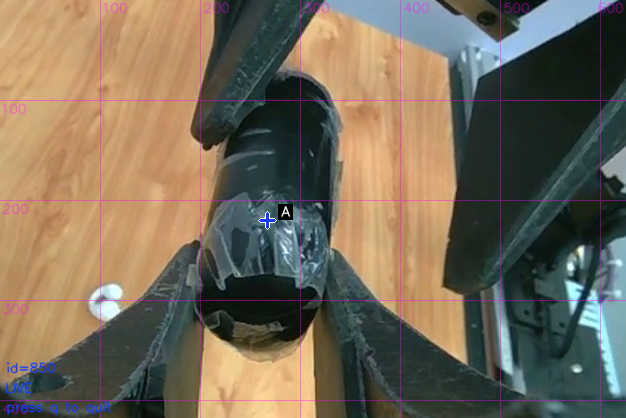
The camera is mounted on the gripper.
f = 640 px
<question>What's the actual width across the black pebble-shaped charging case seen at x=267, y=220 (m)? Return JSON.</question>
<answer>{"estimate_m": 0.023}</answer>
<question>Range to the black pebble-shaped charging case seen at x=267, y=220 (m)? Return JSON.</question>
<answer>{"estimate_m": 0.111}</answer>
